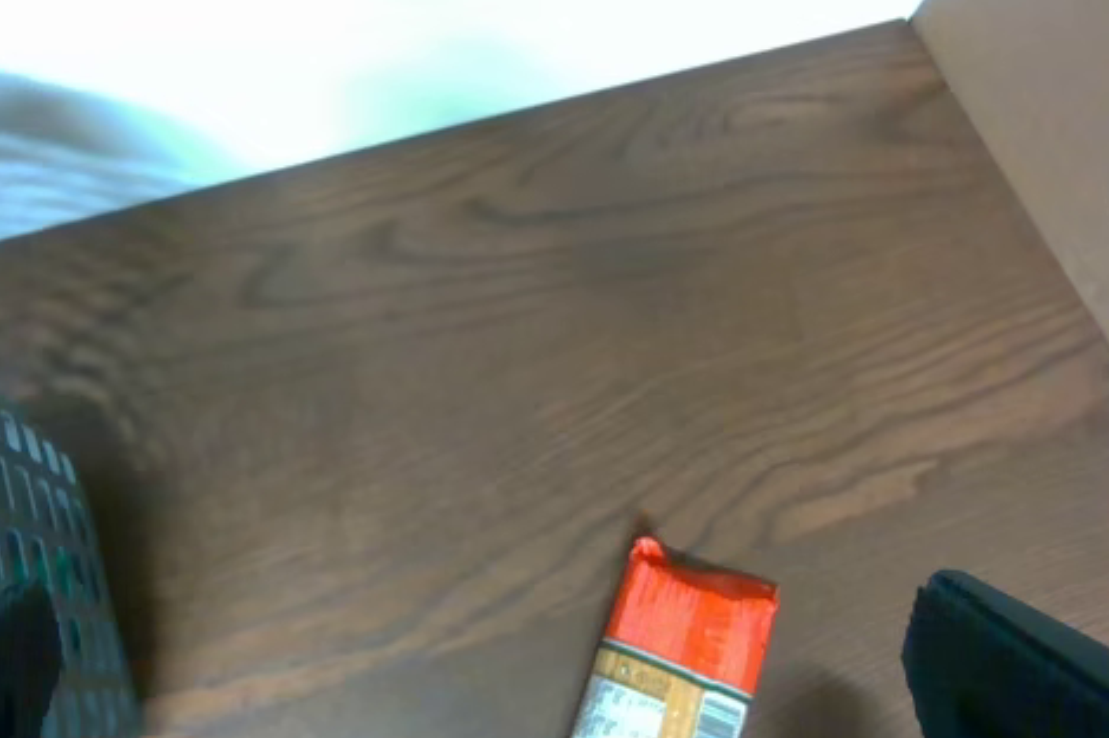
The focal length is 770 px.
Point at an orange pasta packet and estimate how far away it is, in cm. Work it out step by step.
Location: (677, 665)
Endpoints: (597, 662), (745, 710)
Apparent span = √((745 - 597)² + (710 - 662)²) = 156 px
Real span ≈ 8.4 cm
Depth = focal length · real span / apparent span = 770 · 8.4 / 156 = 41.5 cm
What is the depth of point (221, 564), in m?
0.464
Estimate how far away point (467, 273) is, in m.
0.532
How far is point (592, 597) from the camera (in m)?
0.459
